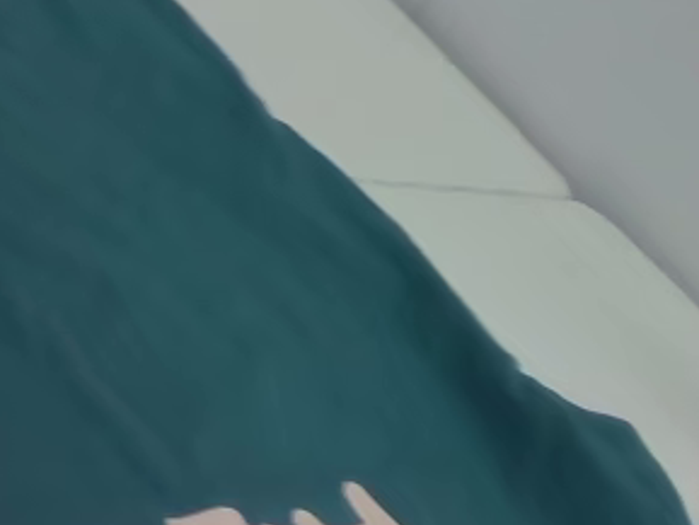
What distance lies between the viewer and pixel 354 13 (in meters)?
0.974

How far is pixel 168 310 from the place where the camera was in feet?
1.730

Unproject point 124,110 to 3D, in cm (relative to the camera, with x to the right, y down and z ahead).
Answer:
(-9.7, -6.6, 63.1)

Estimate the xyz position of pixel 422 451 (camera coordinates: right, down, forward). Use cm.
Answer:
(2.8, 7.2, 56.4)

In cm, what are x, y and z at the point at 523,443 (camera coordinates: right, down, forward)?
(7.1, 7.4, 60.6)

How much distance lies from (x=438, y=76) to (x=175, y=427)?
552 mm

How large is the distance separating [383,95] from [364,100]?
0.034 m

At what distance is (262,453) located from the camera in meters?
0.495

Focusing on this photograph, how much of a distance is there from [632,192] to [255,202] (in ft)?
1.304

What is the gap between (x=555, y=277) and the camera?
2.678 ft

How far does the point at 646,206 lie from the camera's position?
959 mm

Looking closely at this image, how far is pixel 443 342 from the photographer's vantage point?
634 millimetres

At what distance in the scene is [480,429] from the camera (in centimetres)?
60.1

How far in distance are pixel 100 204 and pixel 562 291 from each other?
0.330 meters

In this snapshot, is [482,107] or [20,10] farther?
[482,107]

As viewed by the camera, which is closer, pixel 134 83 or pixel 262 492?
pixel 262 492

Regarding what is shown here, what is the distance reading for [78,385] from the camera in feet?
1.510

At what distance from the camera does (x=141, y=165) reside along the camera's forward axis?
602 millimetres

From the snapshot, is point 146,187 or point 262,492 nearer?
point 262,492

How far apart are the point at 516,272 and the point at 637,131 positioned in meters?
0.218

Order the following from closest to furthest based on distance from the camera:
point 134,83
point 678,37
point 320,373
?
1. point 320,373
2. point 134,83
3. point 678,37

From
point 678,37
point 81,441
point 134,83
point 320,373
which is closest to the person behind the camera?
point 81,441

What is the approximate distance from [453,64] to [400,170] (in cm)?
25.7
